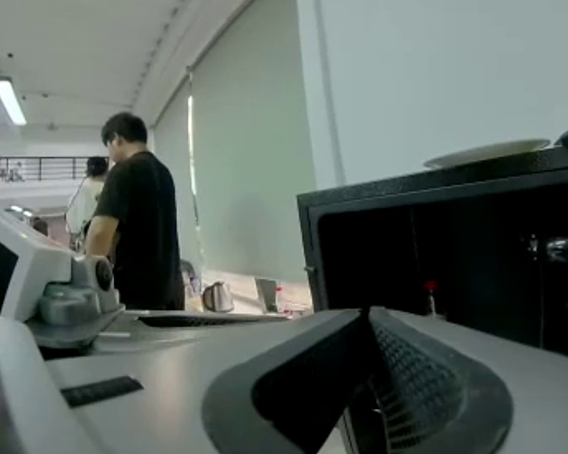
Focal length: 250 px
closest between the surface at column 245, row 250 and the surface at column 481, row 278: the surface at column 481, row 278
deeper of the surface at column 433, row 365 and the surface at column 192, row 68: the surface at column 192, row 68
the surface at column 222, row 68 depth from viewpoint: 1.67 m
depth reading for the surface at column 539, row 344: 0.33 m
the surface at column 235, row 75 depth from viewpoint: 1.52 m
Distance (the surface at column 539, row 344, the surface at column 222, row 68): 2.19 m
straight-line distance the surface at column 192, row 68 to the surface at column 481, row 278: 2.75 m
